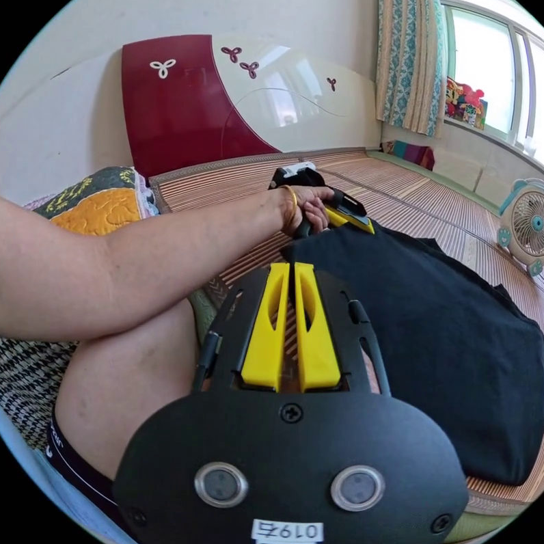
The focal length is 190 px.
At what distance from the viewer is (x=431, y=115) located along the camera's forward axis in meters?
1.21

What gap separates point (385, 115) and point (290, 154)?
5.397ft

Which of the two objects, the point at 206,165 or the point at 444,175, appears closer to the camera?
the point at 206,165

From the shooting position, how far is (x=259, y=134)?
110.9cm

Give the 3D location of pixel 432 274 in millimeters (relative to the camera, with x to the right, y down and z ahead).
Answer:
(441, 11, 418)

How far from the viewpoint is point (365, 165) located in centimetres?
146.2

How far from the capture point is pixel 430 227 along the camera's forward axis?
704 millimetres

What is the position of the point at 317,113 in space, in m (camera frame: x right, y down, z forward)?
(0.352, -1.339, 1.272)

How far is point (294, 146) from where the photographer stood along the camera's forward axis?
131.1cm

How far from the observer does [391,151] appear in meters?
1.96

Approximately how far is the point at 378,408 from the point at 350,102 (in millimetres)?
2355

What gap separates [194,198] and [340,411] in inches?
39.77

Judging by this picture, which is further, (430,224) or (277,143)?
(277,143)

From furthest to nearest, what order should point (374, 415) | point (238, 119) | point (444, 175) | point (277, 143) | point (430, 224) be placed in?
point (444, 175) > point (277, 143) > point (238, 119) > point (430, 224) > point (374, 415)

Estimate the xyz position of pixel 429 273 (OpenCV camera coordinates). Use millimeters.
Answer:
(434, 7, 422)

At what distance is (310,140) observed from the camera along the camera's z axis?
1.37 metres

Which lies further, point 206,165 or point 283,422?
point 206,165

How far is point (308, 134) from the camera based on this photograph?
4.349ft

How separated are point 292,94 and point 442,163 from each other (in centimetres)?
194.7

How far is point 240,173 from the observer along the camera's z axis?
111.1 centimetres

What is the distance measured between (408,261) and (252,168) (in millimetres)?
1091

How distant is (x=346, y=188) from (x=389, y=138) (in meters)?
1.92

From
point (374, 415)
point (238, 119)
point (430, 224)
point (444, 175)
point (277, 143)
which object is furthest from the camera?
point (444, 175)
